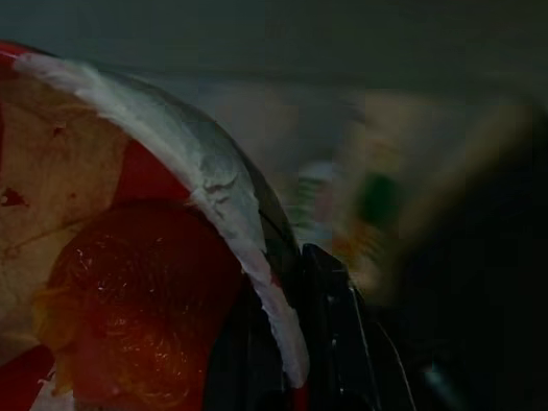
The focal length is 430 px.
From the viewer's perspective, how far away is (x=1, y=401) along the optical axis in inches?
4.85

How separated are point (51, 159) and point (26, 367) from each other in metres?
0.068

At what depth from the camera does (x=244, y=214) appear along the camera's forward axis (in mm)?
66

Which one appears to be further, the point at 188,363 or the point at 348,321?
the point at 188,363

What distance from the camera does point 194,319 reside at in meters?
0.103

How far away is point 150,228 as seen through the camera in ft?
0.352

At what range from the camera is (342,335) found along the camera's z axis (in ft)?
0.224

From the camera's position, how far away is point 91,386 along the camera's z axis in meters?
0.108

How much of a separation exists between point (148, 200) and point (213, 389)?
0.065m

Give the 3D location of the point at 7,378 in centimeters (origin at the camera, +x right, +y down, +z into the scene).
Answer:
(-8.2, 5.4, 12.7)

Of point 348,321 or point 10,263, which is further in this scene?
point 10,263

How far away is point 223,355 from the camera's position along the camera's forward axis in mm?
67

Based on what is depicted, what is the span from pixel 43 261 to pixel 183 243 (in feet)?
0.170

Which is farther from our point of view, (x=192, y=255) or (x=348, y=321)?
(x=192, y=255)

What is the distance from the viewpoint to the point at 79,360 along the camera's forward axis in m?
0.109

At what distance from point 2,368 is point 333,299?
0.115m

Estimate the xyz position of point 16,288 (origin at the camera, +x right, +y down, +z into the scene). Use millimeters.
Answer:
(-79, 26, 127)

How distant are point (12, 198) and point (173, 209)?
51 mm

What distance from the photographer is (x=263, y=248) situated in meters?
0.066

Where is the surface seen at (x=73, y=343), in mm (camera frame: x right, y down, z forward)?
(-53, 36, 109)

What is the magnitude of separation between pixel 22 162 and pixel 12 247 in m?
0.029
